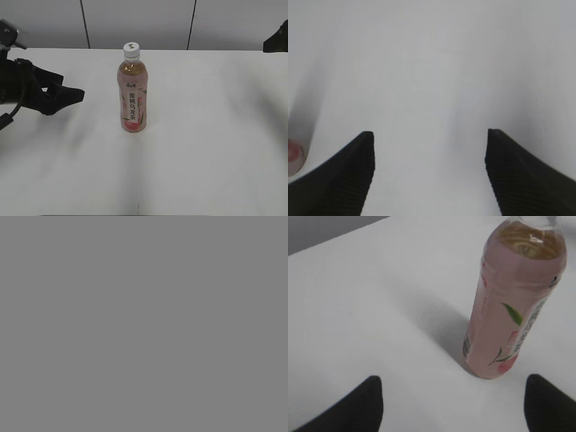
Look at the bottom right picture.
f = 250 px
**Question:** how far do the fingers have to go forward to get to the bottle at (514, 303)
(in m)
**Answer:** 0.087

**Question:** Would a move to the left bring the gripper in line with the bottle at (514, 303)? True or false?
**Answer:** false

